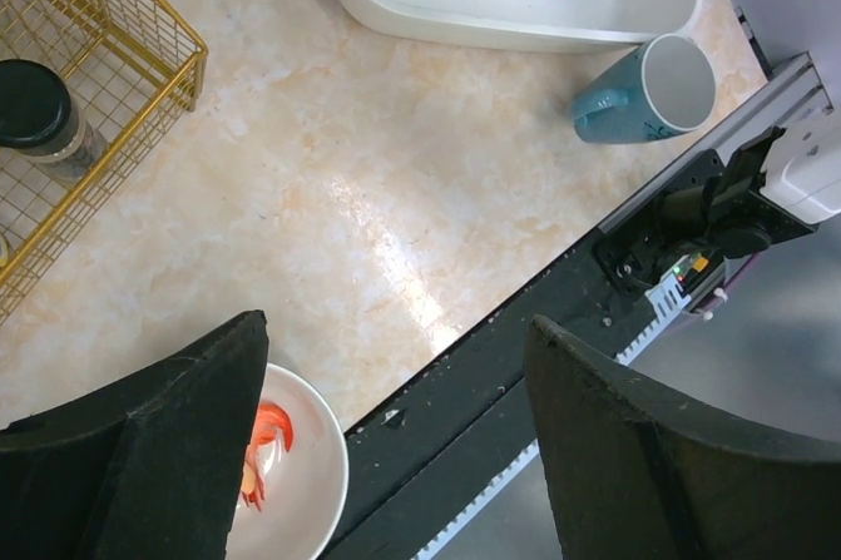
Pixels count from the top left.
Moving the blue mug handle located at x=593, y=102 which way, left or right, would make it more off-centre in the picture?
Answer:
right
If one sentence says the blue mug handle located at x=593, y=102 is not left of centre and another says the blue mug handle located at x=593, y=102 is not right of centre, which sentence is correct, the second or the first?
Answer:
the first
